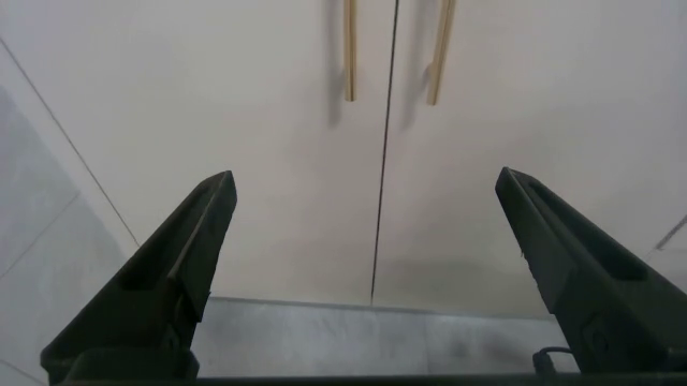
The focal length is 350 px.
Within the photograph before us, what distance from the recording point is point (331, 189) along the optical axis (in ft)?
1.59

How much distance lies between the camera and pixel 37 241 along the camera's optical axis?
460 mm

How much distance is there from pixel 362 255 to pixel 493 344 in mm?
405

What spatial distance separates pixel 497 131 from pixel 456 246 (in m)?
0.22

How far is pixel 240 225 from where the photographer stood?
0.55 m

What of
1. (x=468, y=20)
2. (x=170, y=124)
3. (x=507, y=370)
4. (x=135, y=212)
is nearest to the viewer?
(x=468, y=20)

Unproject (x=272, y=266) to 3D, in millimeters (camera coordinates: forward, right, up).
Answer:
(625, -127, -120)

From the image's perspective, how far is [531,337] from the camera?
0.77 meters

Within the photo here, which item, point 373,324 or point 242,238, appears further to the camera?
point 373,324

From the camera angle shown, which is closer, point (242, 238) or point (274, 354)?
point (242, 238)

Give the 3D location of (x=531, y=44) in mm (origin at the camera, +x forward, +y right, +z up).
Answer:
(330, 180, 148)

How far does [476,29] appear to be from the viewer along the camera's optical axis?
0.32 m

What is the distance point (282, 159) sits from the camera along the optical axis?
45.0 cm

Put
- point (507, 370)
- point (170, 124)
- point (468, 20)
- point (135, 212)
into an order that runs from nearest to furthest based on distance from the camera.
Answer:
point (468, 20) < point (170, 124) < point (135, 212) < point (507, 370)

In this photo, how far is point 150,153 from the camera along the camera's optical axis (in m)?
0.46

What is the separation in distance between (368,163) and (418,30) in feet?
0.56

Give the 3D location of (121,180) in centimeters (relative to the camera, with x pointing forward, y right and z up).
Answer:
(49.3, -31.4, 2.6)

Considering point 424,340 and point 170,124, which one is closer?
point 170,124

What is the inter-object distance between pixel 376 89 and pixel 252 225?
0.29 meters

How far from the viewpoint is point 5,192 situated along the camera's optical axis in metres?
0.42

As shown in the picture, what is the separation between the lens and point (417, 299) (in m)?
0.68

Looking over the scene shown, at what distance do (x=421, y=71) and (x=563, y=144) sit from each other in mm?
196

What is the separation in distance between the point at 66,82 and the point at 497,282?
68.8cm
